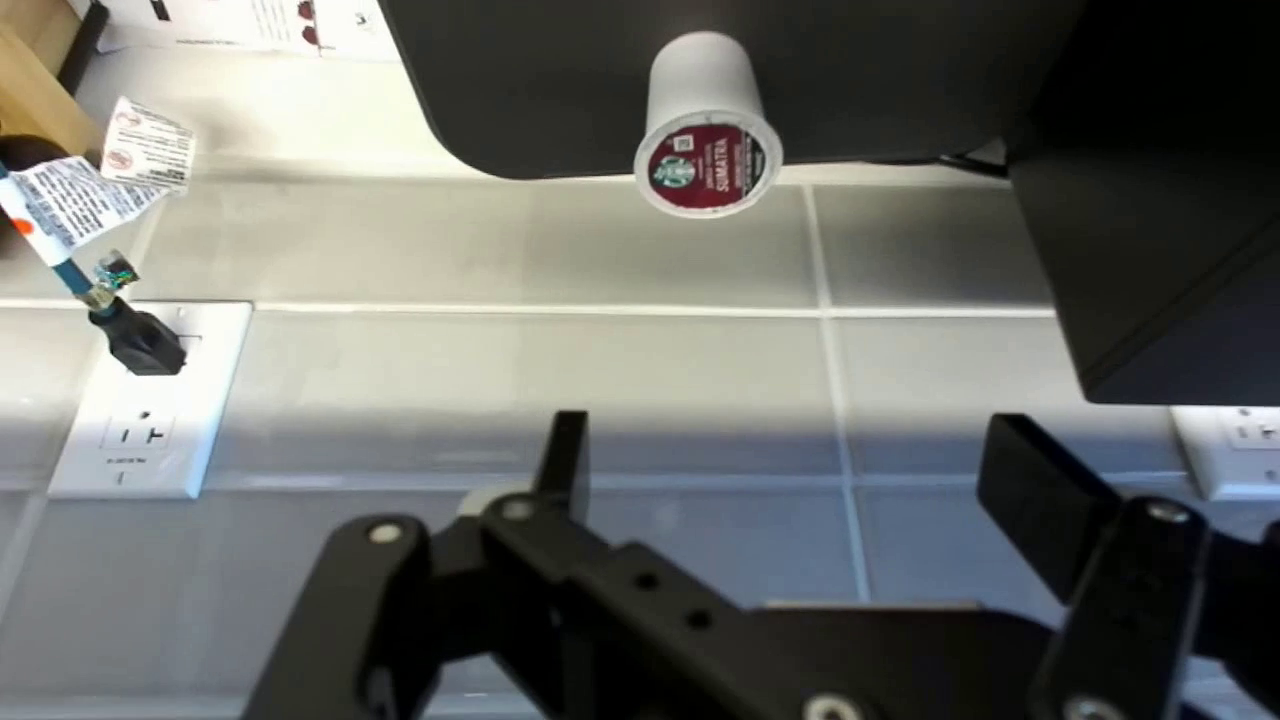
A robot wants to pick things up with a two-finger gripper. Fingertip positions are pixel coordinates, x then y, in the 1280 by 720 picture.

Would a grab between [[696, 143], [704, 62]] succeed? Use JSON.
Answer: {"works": false, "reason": "too_narrow"}

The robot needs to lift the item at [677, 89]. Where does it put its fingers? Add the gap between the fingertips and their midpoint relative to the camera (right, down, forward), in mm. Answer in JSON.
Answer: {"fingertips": [[602, 119], [803, 90]], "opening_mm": 71, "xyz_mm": [20, -91, 260]}

